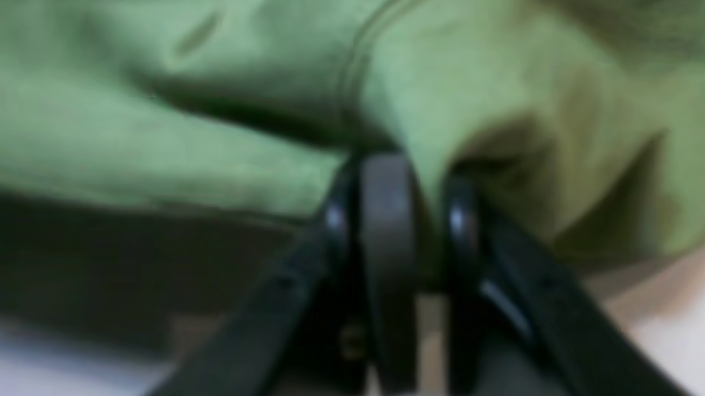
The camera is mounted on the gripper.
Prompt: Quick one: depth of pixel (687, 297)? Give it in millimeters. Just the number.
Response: 166

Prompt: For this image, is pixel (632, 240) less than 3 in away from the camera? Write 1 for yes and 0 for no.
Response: 0

